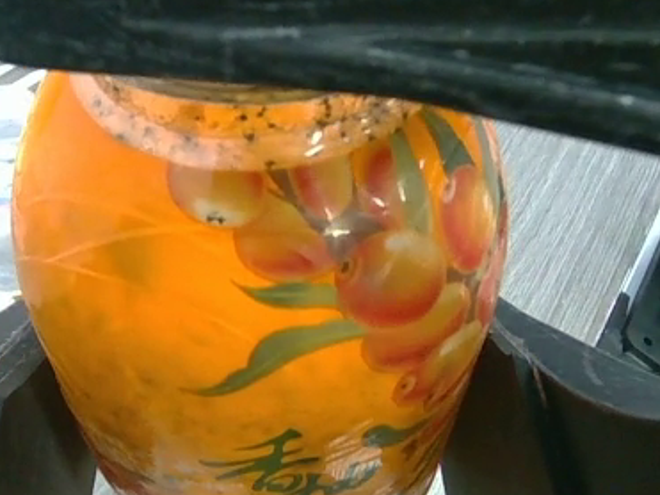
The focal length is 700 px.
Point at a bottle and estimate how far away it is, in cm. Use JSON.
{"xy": [260, 271], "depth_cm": 7.1}
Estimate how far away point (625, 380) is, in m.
0.082
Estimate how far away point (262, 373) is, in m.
0.076
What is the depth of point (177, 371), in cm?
7.7
